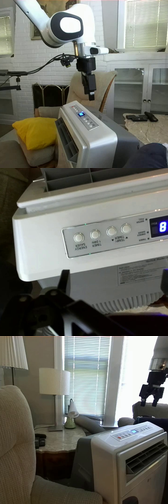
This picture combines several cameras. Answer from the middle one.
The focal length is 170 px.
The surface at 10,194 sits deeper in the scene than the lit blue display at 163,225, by 13.2 centimetres.
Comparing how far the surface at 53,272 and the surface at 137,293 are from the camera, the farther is the surface at 137,293.
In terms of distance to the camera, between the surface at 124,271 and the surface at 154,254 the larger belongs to the surface at 124,271.
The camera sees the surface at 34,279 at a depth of 28.2 centimetres.
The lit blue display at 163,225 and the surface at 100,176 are 13.7 centimetres apart.
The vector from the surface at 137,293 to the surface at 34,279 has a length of 21.4 centimetres.
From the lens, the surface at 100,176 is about 30.3 centimetres away.
